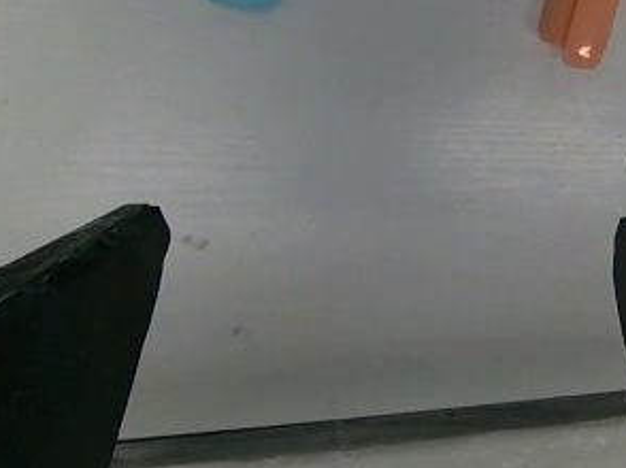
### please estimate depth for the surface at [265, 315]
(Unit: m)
0.319 m

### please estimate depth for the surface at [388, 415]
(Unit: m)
0.352 m

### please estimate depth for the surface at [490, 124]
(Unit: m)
0.293 m

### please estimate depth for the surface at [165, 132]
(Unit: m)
0.281 m

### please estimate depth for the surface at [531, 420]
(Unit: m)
0.358 m

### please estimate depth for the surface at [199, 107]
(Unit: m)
0.278 m

